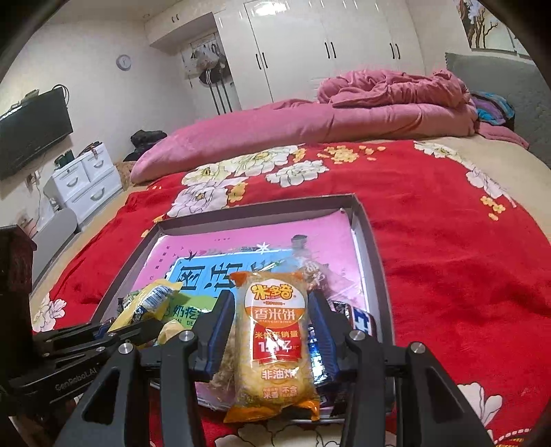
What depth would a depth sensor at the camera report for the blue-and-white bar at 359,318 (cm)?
12.2
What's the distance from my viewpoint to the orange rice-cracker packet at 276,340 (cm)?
10.0
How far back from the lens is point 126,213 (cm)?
45.2
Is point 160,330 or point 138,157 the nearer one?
point 160,330
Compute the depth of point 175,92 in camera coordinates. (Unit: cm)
228.2
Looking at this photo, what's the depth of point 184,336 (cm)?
7.5
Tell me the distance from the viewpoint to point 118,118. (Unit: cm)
148.7
